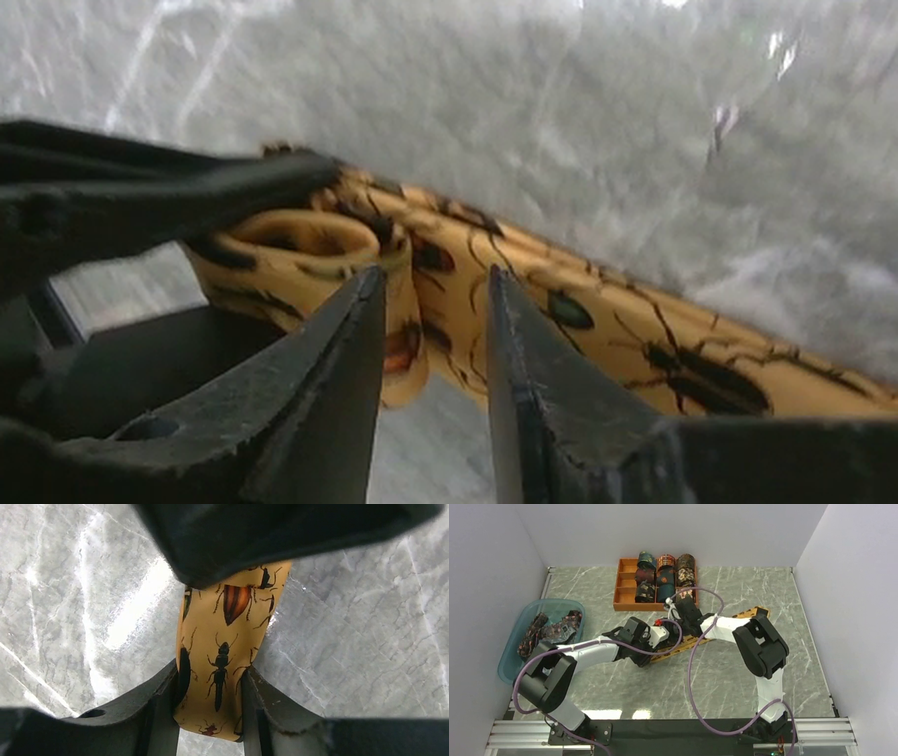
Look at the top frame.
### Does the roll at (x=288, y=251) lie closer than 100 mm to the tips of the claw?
yep

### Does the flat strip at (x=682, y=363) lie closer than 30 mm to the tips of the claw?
nope

